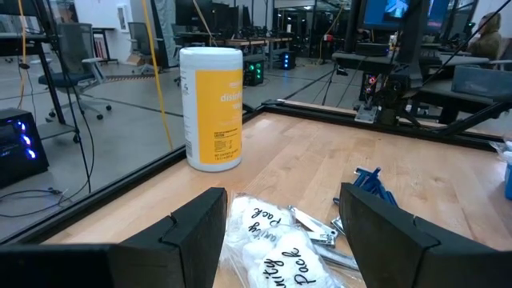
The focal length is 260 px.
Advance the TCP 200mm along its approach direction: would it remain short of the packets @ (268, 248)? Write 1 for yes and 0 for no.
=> 0
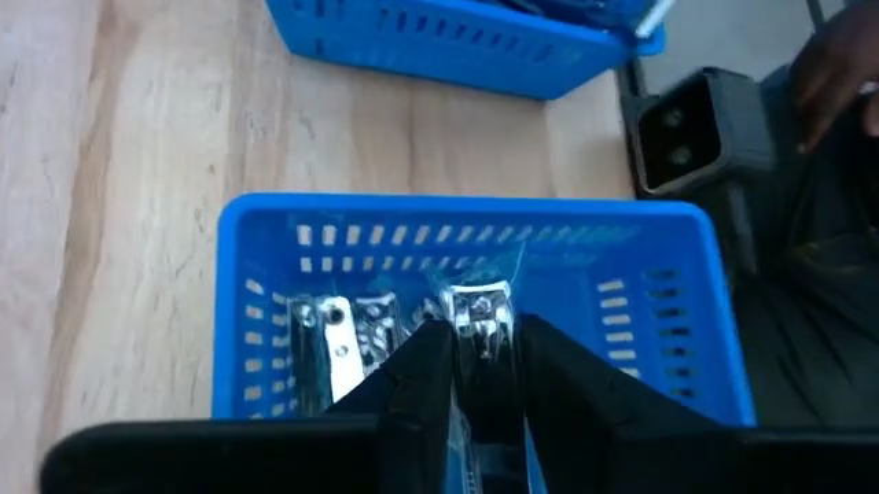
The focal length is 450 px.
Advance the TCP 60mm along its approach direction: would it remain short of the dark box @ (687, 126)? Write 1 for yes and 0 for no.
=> 1
